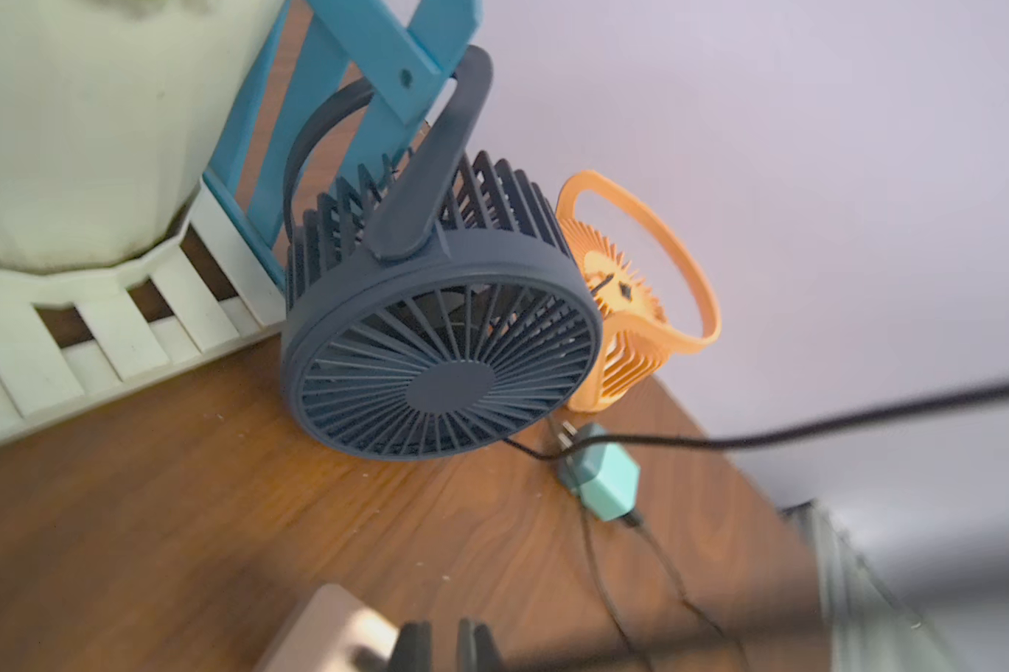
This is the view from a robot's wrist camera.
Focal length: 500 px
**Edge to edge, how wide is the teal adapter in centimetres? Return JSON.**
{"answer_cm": 4.4}

